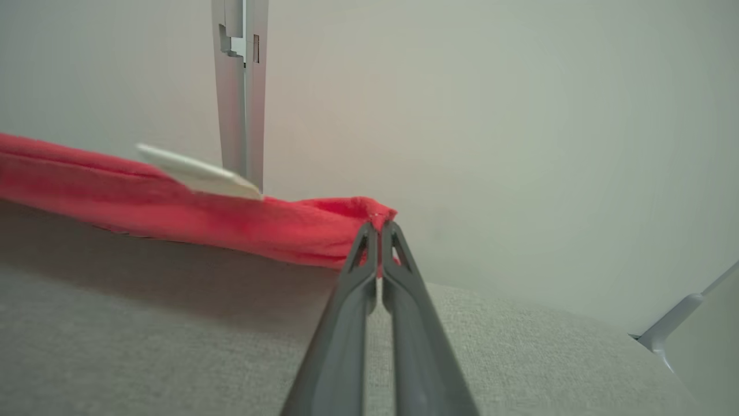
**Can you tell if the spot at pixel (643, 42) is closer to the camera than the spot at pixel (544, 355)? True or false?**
False.

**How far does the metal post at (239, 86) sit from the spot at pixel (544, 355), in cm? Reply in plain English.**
About 50.3 centimeters, straight-line.

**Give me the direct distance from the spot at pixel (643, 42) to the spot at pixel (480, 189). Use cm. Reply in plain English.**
approx 28.9 centimeters

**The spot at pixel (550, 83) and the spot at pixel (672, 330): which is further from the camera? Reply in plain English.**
Probably the spot at pixel (672, 330).

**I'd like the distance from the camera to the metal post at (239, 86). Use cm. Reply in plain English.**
Approximately 43.6 centimeters.

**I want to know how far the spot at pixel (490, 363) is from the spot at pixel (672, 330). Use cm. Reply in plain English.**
Roughly 73.8 centimeters in a straight line.

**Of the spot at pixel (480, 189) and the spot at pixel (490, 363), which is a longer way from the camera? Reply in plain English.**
I think the spot at pixel (480, 189).

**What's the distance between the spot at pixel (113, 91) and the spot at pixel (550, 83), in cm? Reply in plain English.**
Approximately 67.5 centimeters.

